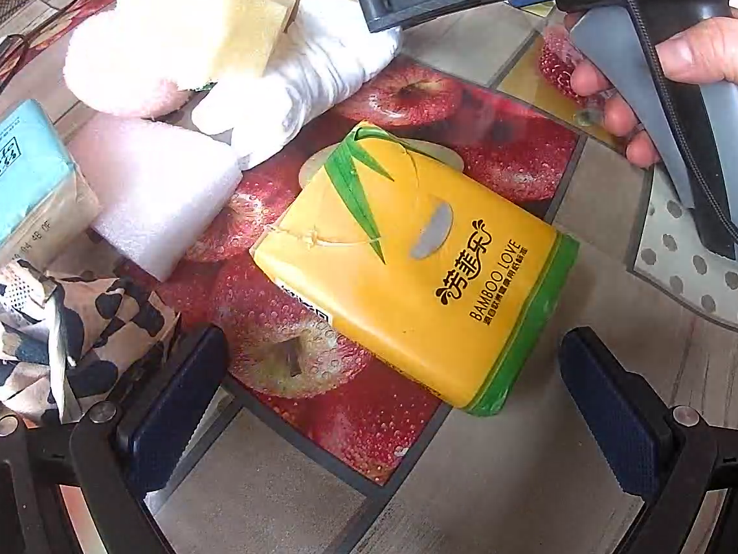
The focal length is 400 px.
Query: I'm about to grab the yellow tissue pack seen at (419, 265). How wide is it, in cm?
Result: The width of the yellow tissue pack seen at (419, 265) is 7.1 cm.
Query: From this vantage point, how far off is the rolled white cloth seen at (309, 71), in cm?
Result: The range from the camera to the rolled white cloth seen at (309, 71) is 14.5 cm.
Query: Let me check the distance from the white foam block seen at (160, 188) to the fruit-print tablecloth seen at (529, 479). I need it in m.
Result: A straight line from the white foam block seen at (160, 188) to the fruit-print tablecloth seen at (529, 479) would be 0.150 m long.
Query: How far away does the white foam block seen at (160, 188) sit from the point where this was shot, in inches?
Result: Relative to the camera, the white foam block seen at (160, 188) sits at a depth of 4.8 in.
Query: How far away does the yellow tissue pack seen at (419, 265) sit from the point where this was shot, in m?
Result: From the lens, the yellow tissue pack seen at (419, 265) is about 0.095 m away.
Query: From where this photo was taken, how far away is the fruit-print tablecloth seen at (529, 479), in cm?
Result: In this image, the depth of the fruit-print tablecloth seen at (529, 479) is roughly 9.0 cm.
